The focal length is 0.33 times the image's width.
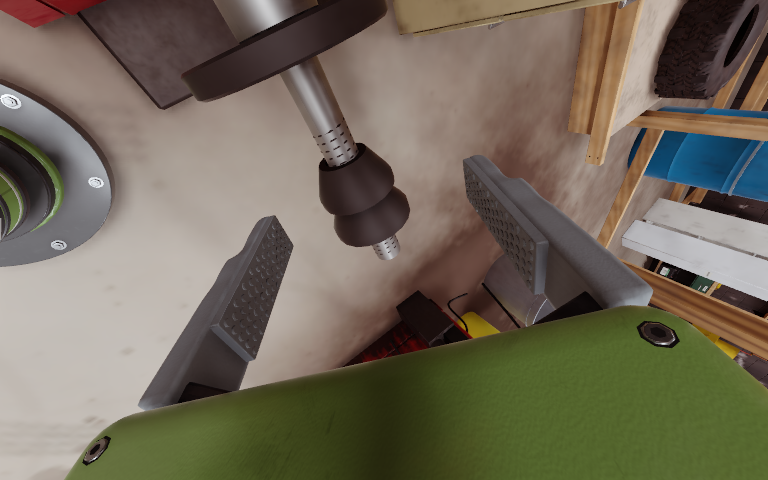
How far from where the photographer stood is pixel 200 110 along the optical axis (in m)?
0.741

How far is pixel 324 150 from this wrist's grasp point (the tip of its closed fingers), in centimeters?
15.4

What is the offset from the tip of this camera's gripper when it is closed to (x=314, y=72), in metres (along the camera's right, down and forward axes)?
(-0.051, -0.121, 0.084)

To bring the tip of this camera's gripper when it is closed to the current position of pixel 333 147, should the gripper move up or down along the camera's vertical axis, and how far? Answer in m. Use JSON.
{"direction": "up", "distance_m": 0.072}

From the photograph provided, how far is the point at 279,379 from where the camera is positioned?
1.344 m

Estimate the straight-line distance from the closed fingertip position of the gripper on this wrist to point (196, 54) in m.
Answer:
0.810

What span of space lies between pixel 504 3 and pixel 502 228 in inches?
30.02

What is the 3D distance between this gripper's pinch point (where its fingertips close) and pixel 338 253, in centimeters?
107.4

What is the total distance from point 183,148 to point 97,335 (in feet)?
2.118

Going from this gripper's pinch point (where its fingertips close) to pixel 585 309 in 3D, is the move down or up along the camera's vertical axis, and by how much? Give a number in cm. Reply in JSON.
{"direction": "down", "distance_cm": 3.4}

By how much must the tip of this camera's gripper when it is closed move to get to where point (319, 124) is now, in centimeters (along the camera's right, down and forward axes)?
(-5.3, -8.8, 10.7)

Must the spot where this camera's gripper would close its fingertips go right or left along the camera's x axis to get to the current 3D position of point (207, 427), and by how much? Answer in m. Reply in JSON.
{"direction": "left", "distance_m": 0.023}

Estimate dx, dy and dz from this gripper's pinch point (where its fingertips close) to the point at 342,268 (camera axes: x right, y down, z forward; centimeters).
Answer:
(-18.3, 14.8, 110.3)

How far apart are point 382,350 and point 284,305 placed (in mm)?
645

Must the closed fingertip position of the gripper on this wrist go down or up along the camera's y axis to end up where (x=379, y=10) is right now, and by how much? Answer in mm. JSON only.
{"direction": "up", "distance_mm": 139}

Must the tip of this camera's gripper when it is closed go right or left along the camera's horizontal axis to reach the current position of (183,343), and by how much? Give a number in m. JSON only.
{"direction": "left", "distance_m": 0.054}

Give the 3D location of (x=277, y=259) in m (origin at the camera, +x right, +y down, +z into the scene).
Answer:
(-0.052, 0.009, 0.133)

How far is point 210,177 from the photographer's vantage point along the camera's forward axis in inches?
32.31

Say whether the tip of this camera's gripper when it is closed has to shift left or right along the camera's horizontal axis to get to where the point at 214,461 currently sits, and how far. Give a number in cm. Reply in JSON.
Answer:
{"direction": "left", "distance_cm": 1.9}

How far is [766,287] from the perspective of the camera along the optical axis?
2.566 m
